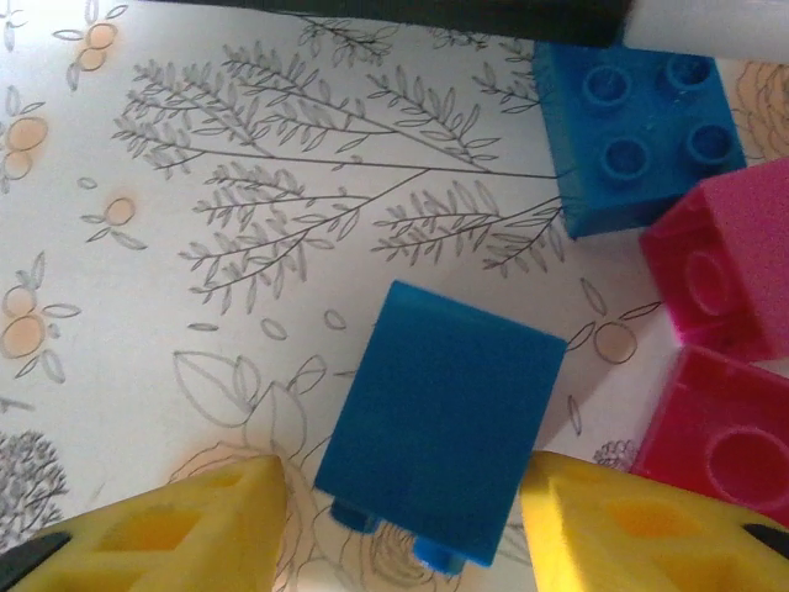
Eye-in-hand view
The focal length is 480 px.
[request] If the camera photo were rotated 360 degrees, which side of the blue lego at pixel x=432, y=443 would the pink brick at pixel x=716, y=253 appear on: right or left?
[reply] Right
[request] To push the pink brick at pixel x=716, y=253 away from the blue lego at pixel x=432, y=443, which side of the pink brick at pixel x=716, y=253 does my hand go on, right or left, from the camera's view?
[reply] Left
